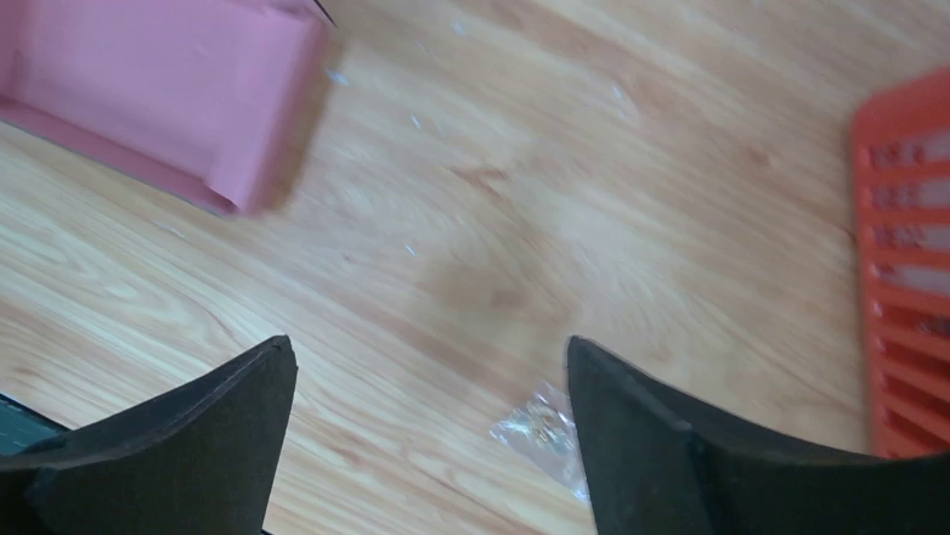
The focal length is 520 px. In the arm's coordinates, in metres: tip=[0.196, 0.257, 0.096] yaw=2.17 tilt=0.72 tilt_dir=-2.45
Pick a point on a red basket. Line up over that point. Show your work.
Red basket: at (902, 122)
Where the gripper would land: (434, 300)
Offset right in the image ≈ 0.156 m
Offset up in the image ≈ 0.067 m
Image right, in the arm's axes = (cos(yaw), sin(yaw)) = (cos(2.17), sin(2.17)) = (-0.564, 0.826)
Image up, in the arm's axes = (-sin(yaw), cos(yaw)) = (-0.826, -0.564)
Move = offset right * image right + offset up * image up = 0.156 * (-0.564, 0.826) + 0.067 * (-0.826, -0.564) = (-0.143, 0.091) m
New position = tip + move = (0.196, 0.257) + (-0.143, 0.091) = (0.053, 0.348) m
Length of the move = sqrt((-0.143)^2 + 0.091^2) = 0.169 m
Lined up before moving (within 0.02 m)? 0.169 >= 0.02, so no
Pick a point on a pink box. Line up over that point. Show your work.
Pink box: at (160, 84)
Where the gripper would land: (434, 300)
Offset right in the image ≈ -0.118 m
Offset up in the image ≈ 0.094 m
Image right, in the arm's axes = (cos(yaw), sin(yaw)) = (cos(2.17), sin(2.17)) = (-0.564, 0.826)
Image up, in the arm's axes = (-sin(yaw), cos(yaw)) = (-0.826, -0.564)
Move = offset right * image right + offset up * image up = -0.118 * (-0.564, 0.826) + 0.094 * (-0.826, -0.564) = (-0.011, -0.150) m
New position = tip + move = (0.196, 0.257) + (-0.011, -0.150) = (0.185, 0.107) m
Length of the move = sqrt((-0.011)^2 + (-0.150)^2) = 0.150 m
Lined up before moving (within 0.02 m)? 0.150 >= 0.02, so no
